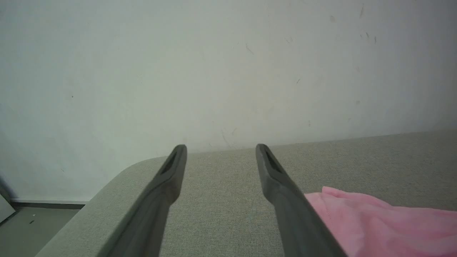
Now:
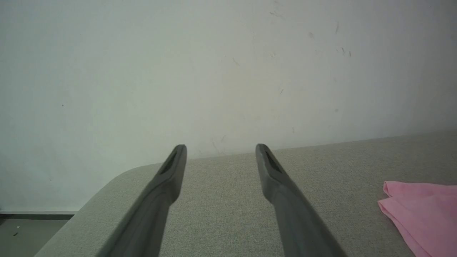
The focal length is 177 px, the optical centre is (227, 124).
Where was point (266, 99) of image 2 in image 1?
[280, 89]
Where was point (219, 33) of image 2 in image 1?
[231, 18]
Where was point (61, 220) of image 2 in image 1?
[73, 210]
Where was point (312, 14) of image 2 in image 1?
out of view
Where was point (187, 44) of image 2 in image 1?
[196, 31]
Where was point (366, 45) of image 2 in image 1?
[393, 30]
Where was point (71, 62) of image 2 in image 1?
[80, 52]
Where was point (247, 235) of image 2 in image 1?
[262, 237]
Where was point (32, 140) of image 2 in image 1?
[44, 131]
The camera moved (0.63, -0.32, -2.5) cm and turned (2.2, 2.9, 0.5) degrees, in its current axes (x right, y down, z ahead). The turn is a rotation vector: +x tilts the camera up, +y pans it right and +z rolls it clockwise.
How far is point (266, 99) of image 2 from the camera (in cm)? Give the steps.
Match in image 1: (280, 89)
Lens distortion: small
With the camera's turn undone = (280, 89) rotated by (-2.2, -2.9, -0.5) degrees = (270, 96)
Disparity in x = 270 - 266 = 4 px, too small to triangulate
Estimated depth ≈ 53.2 cm
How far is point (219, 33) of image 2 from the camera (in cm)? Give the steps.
Match in image 1: (231, 18)
Lens distortion: small
With the camera's turn undone = (231, 18) rotated by (-2.2, -2.9, -0.5) degrees = (221, 27)
Disparity in y = 27 - 33 = -6 px, too small to triangulate
Estimated depth ≈ 47.3 cm
